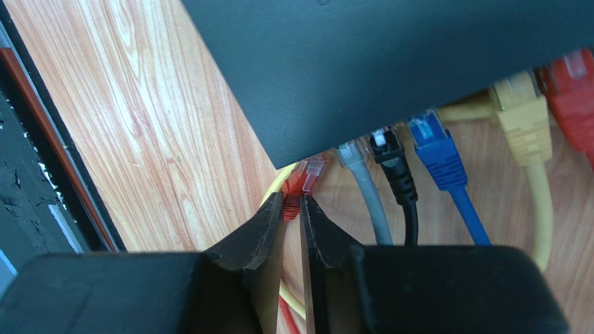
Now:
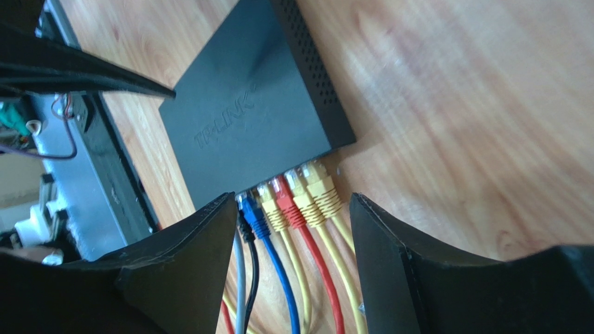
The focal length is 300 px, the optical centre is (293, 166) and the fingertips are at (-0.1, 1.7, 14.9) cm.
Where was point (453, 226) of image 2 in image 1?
out of view
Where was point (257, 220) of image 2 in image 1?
[448, 158]
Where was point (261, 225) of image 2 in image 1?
[456, 166]
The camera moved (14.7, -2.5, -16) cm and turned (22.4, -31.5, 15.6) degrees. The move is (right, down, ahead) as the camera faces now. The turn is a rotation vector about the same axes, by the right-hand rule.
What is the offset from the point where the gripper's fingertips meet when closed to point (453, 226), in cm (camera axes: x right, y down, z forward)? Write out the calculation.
In image 1: out of view, so can't triangulate
Estimated depth ≈ 14.5 cm
Right of the camera = (x - centre x) × depth / focal length = (453 - 293) × 14.5 / 300 = 7.7 cm
Down from the camera = (y - centre y) × depth / focal length = (226 - 166) × 14.5 / 300 = 2.9 cm
From the fingertips = (right, down, depth) - fingertips = (7.7, 2.9, 14.5) - (-0.1, 1.7, 14.9) = (7.8, 1.2, -0.4) cm
Would the fingertips close on that exact spot? no
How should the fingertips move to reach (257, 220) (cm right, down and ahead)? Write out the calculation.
In image 1: (448, 158)
Lens distortion: small
Without the rotation = (448, 158) rotated by (-22.4, 31.5, -15.6) degrees = (814, 209)
Parallax in x = 814 - 257 = 557 px
Pixels from centre = 814 - 293 = 521 px
Depth = (focal length × move right - pixels from centre × move ahead) / parallax = (300 × 14.7 - 521 × (-16)) / 557 = (4410 - (-8336)) / 557 = 12746 / 557 = 22.9 cm
Right of the camera = (x - centre x) × depth / focal length = (257 - 293) × 22.9 / 300 = -2.7 cm
Down from the camera = (y - centre y) × depth / focal length = (220 - 166) × 22.9 / 300 = 4.1 cm
From the fingertips = (right, down, depth) - fingertips = (-2.7, 4.1, 22.9) - (-0.1, 1.7, 14.9) = (-2.6, 2.4, 8.0) cm
Would the fingertips close on that exact spot? no
